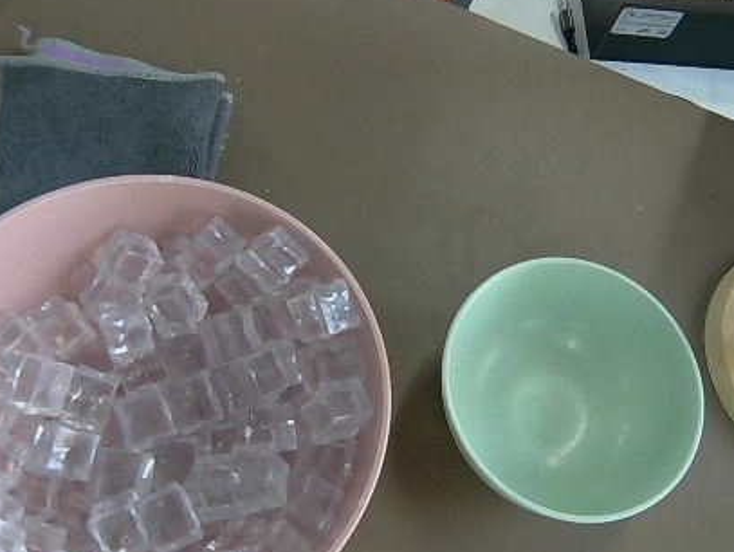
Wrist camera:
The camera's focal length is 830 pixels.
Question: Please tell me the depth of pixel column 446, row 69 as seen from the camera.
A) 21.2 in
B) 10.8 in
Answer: A)

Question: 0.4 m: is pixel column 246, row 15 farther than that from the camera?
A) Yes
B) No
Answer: A)

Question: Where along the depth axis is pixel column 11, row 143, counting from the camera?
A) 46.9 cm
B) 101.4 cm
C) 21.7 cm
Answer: A)

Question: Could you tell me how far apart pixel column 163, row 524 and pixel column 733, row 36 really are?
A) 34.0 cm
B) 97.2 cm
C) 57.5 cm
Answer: C)

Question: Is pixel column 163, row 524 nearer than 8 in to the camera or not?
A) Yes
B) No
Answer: B)

